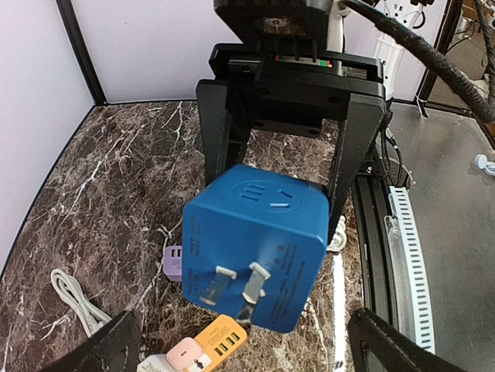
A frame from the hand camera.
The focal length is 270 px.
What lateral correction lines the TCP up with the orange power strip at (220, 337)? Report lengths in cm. left: 3.0
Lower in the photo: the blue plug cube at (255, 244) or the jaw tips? the jaw tips
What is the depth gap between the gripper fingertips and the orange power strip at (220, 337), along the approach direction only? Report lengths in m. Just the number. 0.144
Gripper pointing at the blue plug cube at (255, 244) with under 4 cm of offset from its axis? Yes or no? yes
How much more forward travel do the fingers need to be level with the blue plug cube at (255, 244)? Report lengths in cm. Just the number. 2.1
